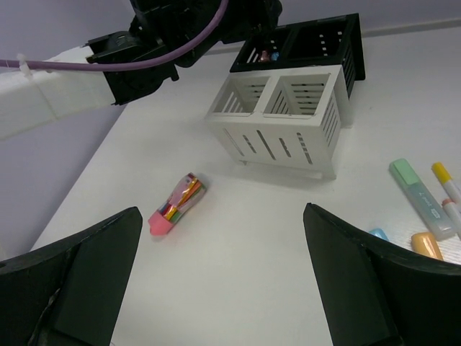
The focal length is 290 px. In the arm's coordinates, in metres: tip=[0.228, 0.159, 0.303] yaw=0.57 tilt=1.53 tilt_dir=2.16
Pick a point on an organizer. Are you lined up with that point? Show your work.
Organizer: pixel (276, 117)
Going straight down, the gripper lands at: (329, 314)
Error right in the picture: about 0.004 m
Error up in the picture: about 0.216 m
Picture right, in the arm's axes = (cos(yaw), sin(yaw)) = (cos(0.57), sin(0.57)) = (0.842, 0.540)
Picture up, in the arm's axes = (-sin(yaw), cos(yaw)) = (-0.540, 0.842)
Move = error right * picture right + error up * picture up = 0.004 * (0.842, 0.540) + 0.216 * (-0.540, 0.842) = (-0.113, 0.184) m
Goal = tip + move = (0.228, 0.159) + (-0.113, 0.184) = (0.115, 0.343) m
Distance to move = sqrt((-0.113)^2 + 0.184^2) = 0.216 m
Lined up (within 0.02 m)? 0.216 >= 0.02, so no
